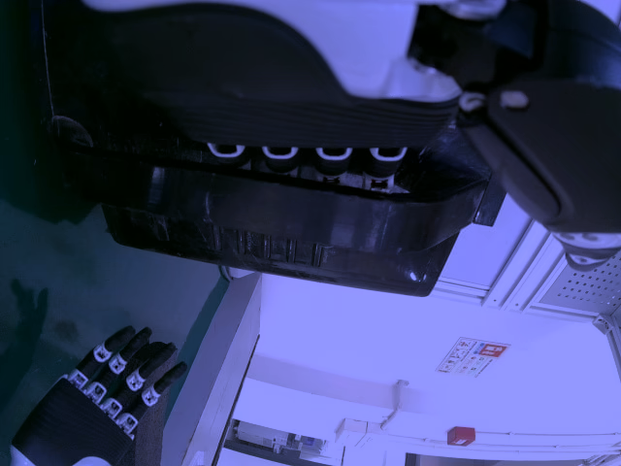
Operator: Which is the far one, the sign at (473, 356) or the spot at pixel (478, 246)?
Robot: sign at (473, 356)
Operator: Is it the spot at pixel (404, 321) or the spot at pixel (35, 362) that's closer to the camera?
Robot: spot at pixel (35, 362)
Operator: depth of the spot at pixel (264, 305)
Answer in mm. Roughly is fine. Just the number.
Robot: 1006
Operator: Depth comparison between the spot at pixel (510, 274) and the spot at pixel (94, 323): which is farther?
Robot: spot at pixel (510, 274)
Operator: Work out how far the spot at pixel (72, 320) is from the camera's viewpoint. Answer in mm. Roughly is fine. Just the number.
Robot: 284
